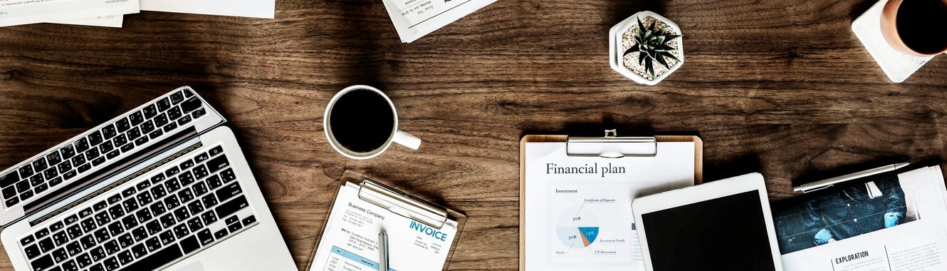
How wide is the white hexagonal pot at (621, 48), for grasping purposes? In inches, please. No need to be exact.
approximately 3 in

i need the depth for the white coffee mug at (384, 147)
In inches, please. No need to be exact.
approximately 30 in

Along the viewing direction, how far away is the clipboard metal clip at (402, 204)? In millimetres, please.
approximately 825 mm

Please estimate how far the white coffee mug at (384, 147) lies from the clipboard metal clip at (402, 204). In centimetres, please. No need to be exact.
approximately 9 cm

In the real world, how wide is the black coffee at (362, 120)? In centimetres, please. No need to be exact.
approximately 7 cm

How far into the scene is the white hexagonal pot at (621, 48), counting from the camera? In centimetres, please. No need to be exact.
approximately 80 cm

